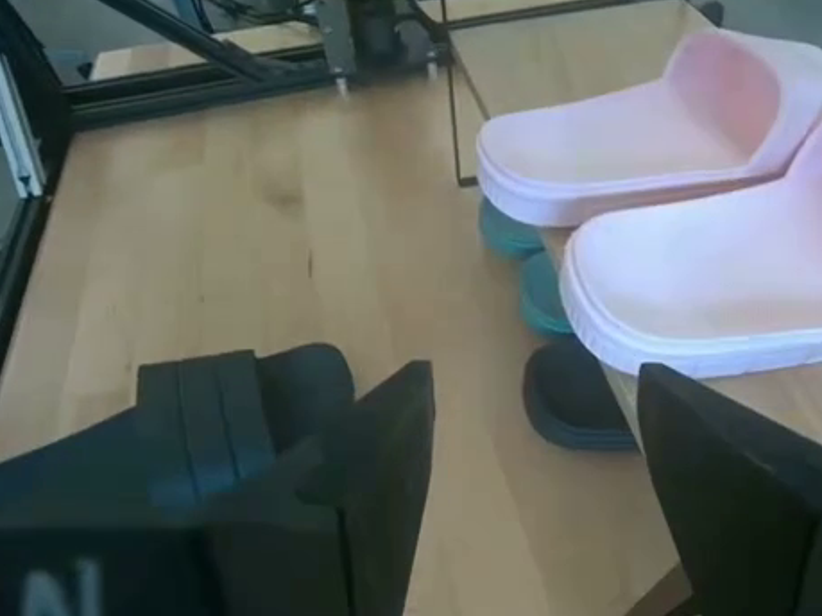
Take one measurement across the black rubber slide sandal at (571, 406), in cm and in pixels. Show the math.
Actual size ≈ 7.4 cm
Opposite edges: (544, 347), (591, 450)
Size in pixels = √((591 - 544)² + (450 - 347)²) = 113 px
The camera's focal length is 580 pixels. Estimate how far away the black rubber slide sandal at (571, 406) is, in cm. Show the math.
Distance from the camera = focal length × actual size / size in pixels = 580 × 7.4 / 113 = 38.0 cm
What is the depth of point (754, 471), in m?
0.066
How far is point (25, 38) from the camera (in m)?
0.578
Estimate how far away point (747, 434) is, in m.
0.073
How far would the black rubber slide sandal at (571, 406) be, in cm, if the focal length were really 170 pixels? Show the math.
Distance from the camera = focal length × actual size / size in pixels = 170 × 7.4 / 113 = 11.1 cm
